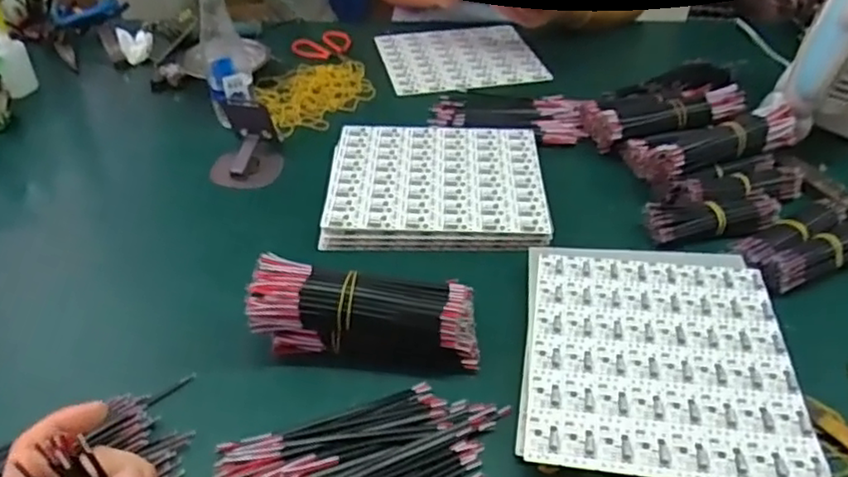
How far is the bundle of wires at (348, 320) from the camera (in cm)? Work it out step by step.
Edges: (245, 299), (477, 335)
True span ≈ 20.2 cm
Span in pixels = √((477 − 245)² + (335 − 299)²) = 235 px
Focal length ≈ 660 px
Distance = focal length × true span / span in pixels = 660 × 20.2 / 235 = 56.7 cm
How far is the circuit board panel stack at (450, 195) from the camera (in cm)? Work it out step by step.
Edges: (326, 188), (545, 188)
True span ≈ 25.6 cm
Span in pixels = 545 − 326 = 219 px
Distance = focal length × true span / span in pixels = 660 × 25.6 / 219 = 77.2 cm
